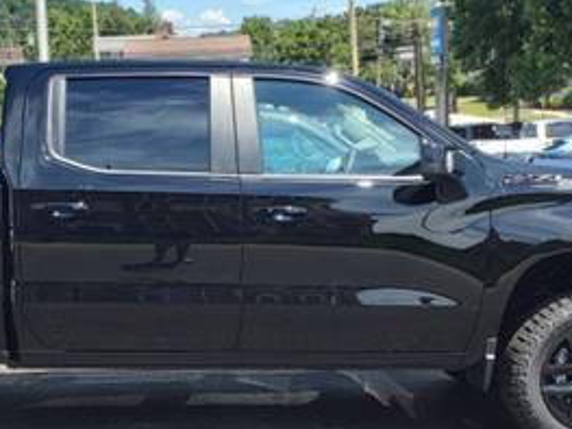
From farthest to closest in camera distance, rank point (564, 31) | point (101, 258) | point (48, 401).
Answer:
point (564, 31), point (48, 401), point (101, 258)

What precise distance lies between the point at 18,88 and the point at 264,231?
4.51 feet

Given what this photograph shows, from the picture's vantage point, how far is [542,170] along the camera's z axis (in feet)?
17.0

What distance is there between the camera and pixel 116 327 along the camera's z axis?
491 centimetres

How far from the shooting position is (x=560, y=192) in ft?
16.6

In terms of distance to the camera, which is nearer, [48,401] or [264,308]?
[264,308]

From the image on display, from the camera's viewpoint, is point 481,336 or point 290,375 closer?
point 481,336

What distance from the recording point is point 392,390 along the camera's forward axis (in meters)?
6.42

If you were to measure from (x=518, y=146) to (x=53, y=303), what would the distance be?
25530 mm

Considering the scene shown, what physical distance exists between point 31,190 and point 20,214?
12 cm

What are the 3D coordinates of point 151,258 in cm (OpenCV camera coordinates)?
(-63, 20, 485)

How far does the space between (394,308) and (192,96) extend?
1386 millimetres

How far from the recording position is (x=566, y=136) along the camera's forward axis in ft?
112

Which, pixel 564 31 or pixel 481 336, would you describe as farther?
pixel 564 31

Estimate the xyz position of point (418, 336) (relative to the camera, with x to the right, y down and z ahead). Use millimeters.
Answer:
(632, 587, 5068)

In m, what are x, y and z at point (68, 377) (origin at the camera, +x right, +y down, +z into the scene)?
(-1.45, 1.08, 6.84)

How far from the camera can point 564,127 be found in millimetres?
35066

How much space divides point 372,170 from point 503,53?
35.2m

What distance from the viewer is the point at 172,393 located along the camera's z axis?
633 centimetres

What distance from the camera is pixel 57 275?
4834 millimetres

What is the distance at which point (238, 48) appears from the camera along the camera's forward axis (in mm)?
34679

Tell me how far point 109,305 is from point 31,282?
38cm

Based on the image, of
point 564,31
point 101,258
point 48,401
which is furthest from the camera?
point 564,31
